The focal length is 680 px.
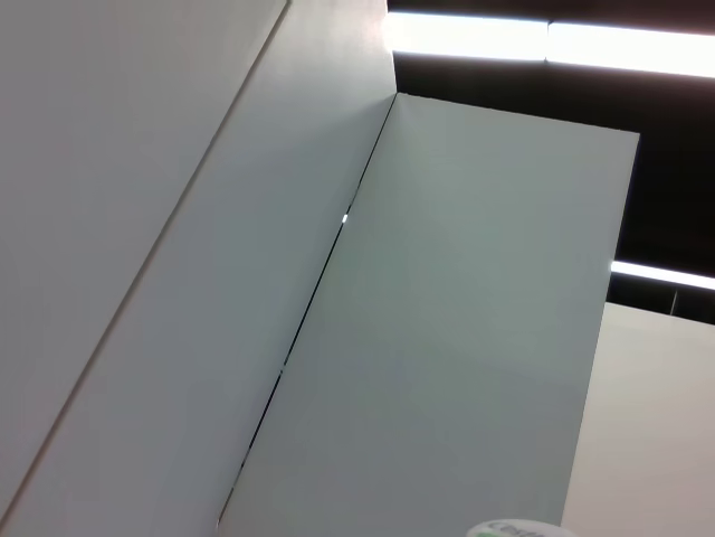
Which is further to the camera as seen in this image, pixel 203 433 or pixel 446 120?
pixel 446 120

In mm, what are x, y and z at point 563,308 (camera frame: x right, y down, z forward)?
(295, 51, 946)

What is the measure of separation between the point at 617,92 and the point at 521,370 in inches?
100.63

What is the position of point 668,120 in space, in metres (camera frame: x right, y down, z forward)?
(1.432, -0.680, 3.091)

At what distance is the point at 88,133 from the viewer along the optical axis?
1.596 ft

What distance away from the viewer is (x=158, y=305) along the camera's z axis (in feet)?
2.028

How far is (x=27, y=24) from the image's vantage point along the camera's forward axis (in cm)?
41.6

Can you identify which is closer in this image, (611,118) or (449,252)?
(449,252)

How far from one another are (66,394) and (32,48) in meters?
0.255

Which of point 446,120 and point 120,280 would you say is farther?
point 446,120

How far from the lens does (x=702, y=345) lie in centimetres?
279.9

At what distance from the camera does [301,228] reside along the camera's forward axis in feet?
2.963

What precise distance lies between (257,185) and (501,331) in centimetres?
40.6

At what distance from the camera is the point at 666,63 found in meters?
2.559

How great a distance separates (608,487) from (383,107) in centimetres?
201.2

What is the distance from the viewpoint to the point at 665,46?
2507 millimetres

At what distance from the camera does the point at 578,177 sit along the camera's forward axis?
3.440 ft
